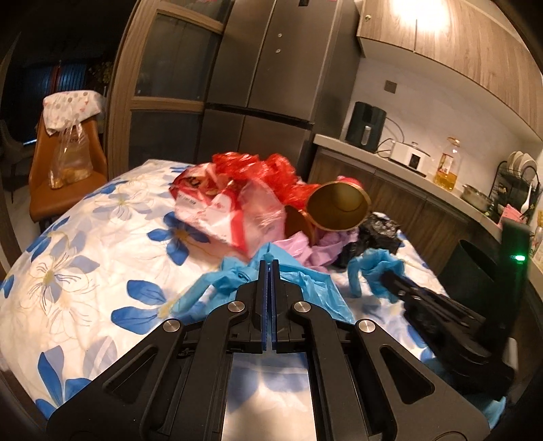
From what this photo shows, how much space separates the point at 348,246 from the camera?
0.271 meters

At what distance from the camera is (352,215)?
9.51 inches

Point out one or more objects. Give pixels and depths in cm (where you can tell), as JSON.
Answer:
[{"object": "red-and-white bag", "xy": [234, 210], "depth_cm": 23.3}, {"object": "kitchen counter", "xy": [400, 172], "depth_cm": 81.2}, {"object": "floral tablecloth", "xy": [85, 258]}, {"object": "orange chair", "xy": [56, 199]}, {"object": "blue plastic bag", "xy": [305, 288]}, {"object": "fridge", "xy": [265, 85], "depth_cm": 89.9}]

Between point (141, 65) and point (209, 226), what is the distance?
3.676 feet

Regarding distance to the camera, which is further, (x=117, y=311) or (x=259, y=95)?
(x=259, y=95)

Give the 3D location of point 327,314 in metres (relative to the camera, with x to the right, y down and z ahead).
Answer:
(0.023, 0.039, 0.074)

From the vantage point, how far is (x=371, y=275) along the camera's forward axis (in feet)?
0.658

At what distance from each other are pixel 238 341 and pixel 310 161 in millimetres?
1066

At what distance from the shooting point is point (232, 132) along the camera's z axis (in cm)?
108.5

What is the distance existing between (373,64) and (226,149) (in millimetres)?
1279

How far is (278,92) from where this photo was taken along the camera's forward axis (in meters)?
0.879

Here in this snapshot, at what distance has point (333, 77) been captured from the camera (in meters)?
0.856

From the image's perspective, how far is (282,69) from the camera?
2.706 ft

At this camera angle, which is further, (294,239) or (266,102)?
(266,102)

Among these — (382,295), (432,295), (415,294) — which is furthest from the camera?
(382,295)

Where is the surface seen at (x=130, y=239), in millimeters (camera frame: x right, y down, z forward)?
(-172, 29, 215)

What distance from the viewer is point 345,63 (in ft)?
3.006

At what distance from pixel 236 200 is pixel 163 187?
218 mm
